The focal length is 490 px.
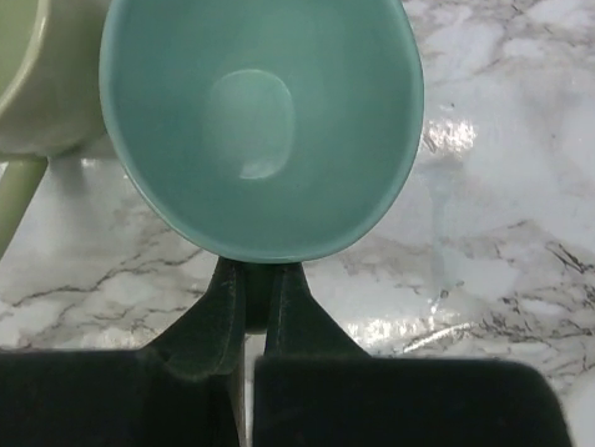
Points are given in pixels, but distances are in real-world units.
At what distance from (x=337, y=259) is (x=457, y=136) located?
71 millimetres

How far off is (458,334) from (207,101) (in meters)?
0.143

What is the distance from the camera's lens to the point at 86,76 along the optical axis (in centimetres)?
14.0

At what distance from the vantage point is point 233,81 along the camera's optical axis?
161mm

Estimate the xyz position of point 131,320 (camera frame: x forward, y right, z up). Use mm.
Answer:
(209, -71, -41)

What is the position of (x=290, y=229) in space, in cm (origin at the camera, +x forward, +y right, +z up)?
(13.5, -0.2, -0.1)

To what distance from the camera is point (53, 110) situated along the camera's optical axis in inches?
5.35

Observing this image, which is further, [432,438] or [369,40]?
[369,40]

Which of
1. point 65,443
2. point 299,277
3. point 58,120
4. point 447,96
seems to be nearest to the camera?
point 65,443

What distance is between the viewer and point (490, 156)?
7.99 inches

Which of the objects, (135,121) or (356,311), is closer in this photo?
(135,121)

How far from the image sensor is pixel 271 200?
151 mm

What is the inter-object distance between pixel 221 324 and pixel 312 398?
2.42 inches

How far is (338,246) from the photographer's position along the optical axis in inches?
4.87

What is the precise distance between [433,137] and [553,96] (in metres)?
0.052

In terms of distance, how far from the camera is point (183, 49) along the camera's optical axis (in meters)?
0.142

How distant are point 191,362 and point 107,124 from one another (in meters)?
0.068

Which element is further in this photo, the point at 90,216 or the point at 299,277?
the point at 90,216

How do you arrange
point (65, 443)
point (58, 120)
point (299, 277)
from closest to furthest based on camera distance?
point (65, 443) < point (299, 277) < point (58, 120)

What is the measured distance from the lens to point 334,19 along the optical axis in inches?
5.66

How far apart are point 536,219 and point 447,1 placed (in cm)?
9.7

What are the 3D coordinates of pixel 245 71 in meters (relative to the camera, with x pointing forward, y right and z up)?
(0.161, -0.018, 0.051)

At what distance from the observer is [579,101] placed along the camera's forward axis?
0.658ft
